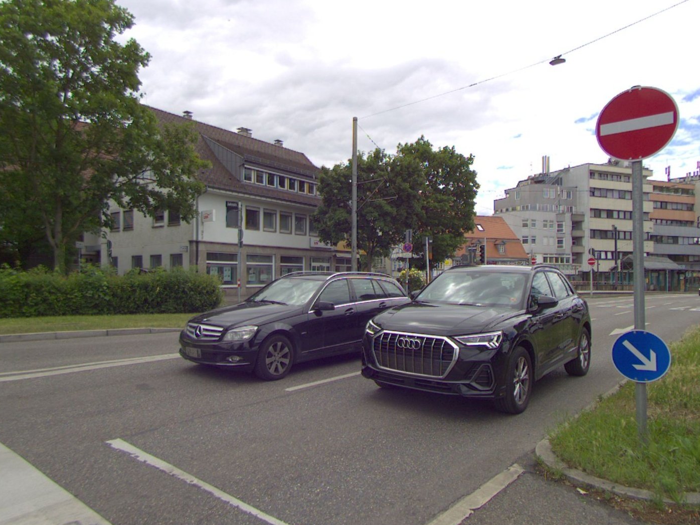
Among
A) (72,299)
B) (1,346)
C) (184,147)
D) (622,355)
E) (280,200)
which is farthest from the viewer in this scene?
(280,200)

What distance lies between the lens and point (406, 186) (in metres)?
31.9

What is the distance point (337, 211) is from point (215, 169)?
8.14 m

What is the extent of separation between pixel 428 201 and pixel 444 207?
638cm

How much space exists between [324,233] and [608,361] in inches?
1112

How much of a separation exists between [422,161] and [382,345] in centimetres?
3193

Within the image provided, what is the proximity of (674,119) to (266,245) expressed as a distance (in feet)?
101

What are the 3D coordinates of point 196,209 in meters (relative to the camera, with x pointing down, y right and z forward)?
(-2.56, -7.67, 24.27)

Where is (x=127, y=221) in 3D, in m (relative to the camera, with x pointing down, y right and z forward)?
(-2.65, -15.12, 32.61)

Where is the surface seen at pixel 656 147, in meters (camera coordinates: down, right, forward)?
(-0.93, 2.56, 4.31)

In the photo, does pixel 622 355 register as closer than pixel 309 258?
Yes

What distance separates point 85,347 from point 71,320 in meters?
2.96

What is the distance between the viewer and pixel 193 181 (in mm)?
23818

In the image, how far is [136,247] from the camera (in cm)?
3178

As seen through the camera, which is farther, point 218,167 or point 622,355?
point 218,167

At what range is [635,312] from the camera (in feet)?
61.0

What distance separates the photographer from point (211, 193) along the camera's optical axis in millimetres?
29870

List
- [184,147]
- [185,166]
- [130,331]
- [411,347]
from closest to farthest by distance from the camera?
[411,347]
[130,331]
[184,147]
[185,166]

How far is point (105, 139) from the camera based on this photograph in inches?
934

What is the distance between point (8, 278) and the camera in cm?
1392

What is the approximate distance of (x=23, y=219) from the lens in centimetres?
2522

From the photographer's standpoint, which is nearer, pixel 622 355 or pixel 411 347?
pixel 622 355

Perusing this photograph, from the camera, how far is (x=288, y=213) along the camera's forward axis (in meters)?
35.9
